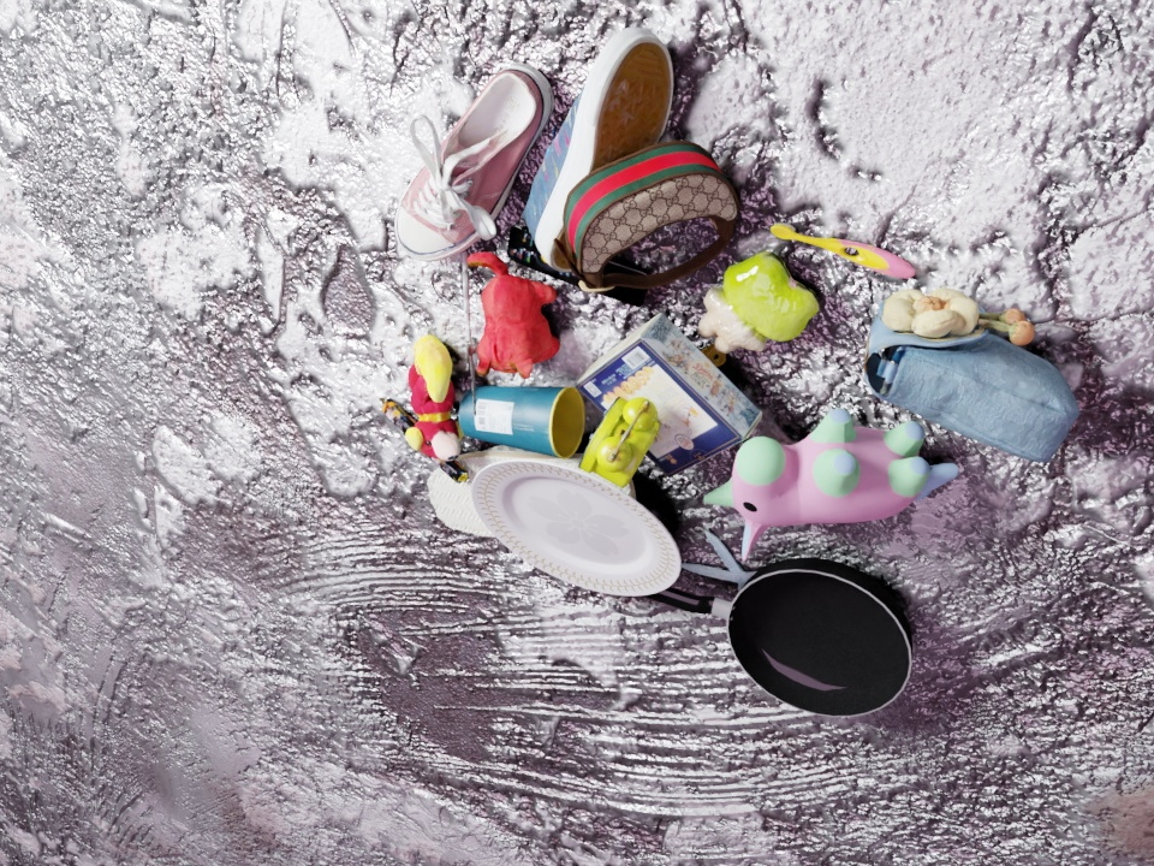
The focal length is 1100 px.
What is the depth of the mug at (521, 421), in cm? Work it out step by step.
Edges: (458, 419), (585, 420)
Physical size across the line of sight ≈ 13.8 cm
Apparent size = √((585 − 458)² + (420 − 419)²) = 127 px
Distance = focal length × physical size / apparent size = 1100 × 13.8 / 127 = 119.5 cm
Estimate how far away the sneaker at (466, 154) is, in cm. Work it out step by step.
Edges: (513, 64), (422, 260)
Physical size across the line of sight ≈ 20.5 cm
Apparent size = √((513 − 422)² + (260 − 64)²) = 216 px
Distance = focal length × physical size / apparent size = 1100 × 20.5 / 216 = 104.4 cm
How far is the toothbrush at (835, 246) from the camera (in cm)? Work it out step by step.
Edges: (774, 224), (915, 273)
Physical size across the line of sight ≈ 13.6 cm
Apparent size = √((915 − 774)² + (273 − 224)²) = 149 px
Distance = focal length × physical size / apparent size = 1100 × 13.6 / 149 = 100.4 cm
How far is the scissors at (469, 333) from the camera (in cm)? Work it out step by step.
Edges: (464, 260), (473, 396)
Physical size across the line of sight ≈ 14.1 cm
Apparent size = √((473 − 464)² + (396 − 260)²) = 136 px
Distance = focal length × physical size / apparent size = 1100 × 14.1 / 136 = 114.0 cm
